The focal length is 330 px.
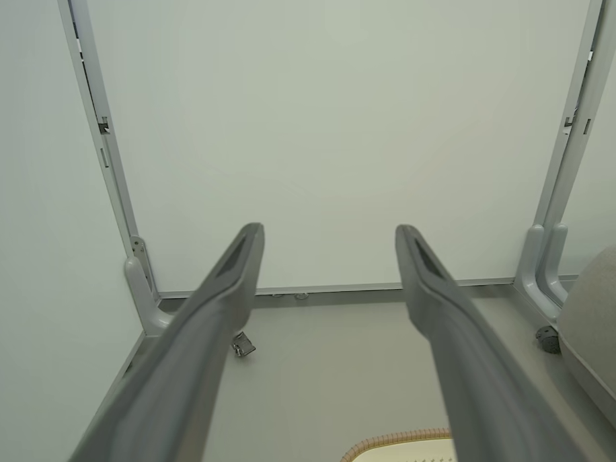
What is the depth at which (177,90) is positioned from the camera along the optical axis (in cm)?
62.4

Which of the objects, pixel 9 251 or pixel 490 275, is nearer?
pixel 9 251

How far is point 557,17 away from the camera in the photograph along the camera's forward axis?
1.919ft

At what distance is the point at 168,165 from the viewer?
2.264 ft

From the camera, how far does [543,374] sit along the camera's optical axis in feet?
2.210

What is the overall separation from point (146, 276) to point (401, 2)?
2.606ft

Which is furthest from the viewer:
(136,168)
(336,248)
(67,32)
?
(336,248)

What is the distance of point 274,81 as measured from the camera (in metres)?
0.624

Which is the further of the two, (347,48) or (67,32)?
(347,48)

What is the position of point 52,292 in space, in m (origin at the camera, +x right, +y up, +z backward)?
(-0.348, -0.083, -0.452)

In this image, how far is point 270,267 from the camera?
0.810 m

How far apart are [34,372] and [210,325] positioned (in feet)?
1.645

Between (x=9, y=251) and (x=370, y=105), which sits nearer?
(x=9, y=251)

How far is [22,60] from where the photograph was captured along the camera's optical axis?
0.392 m

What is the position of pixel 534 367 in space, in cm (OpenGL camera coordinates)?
(49.0, -29.6, -69.2)

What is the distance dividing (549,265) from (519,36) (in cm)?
56.6

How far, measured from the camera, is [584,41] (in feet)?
1.992

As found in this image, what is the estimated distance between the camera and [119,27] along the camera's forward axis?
570mm

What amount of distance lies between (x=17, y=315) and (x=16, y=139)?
0.694 ft

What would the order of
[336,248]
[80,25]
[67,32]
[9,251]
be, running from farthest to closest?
1. [336,248]
2. [80,25]
3. [67,32]
4. [9,251]

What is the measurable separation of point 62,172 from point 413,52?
62.7 centimetres

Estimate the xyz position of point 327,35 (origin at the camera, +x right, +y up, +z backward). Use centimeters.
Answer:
(3.6, 36.2, -59.1)

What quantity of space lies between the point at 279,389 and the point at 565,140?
2.700 feet
